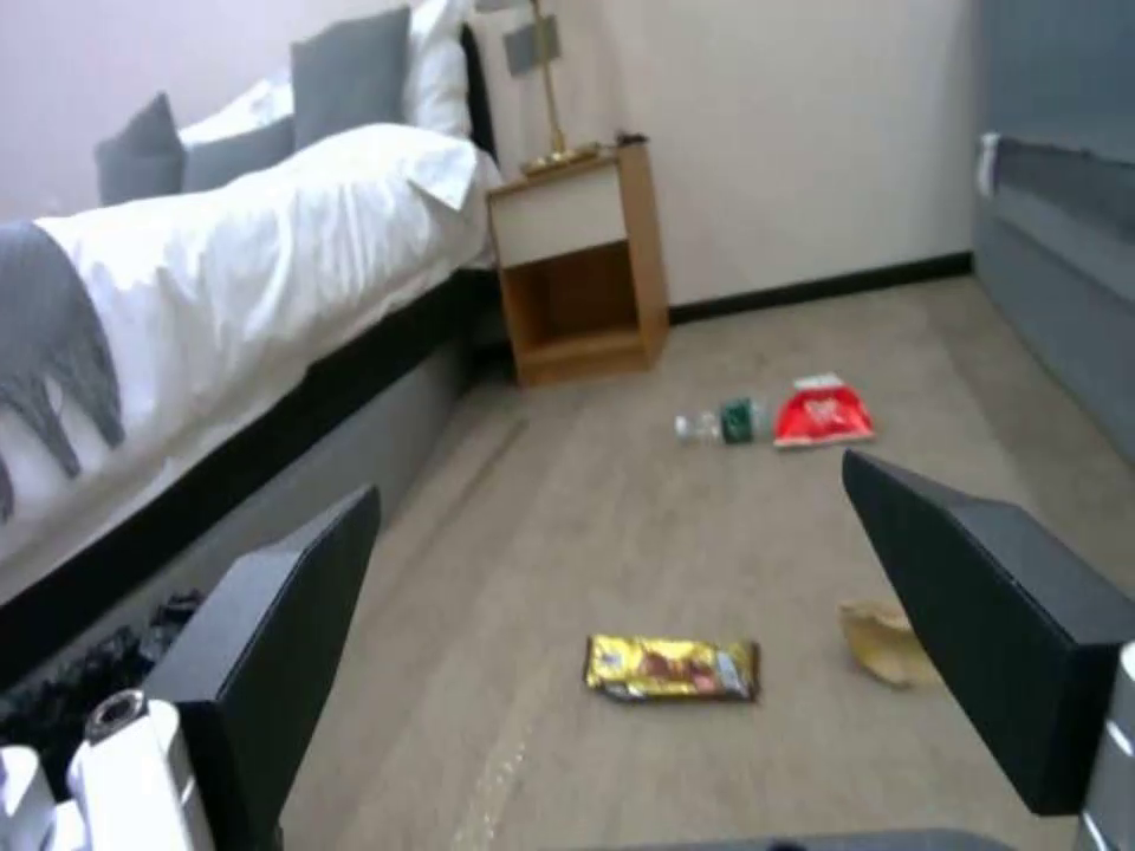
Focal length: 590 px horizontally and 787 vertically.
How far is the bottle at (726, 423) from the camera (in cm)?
110.6
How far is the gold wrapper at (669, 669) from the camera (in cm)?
68.6
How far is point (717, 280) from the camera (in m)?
1.764
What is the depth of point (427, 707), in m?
0.751
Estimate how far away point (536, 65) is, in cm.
176.3
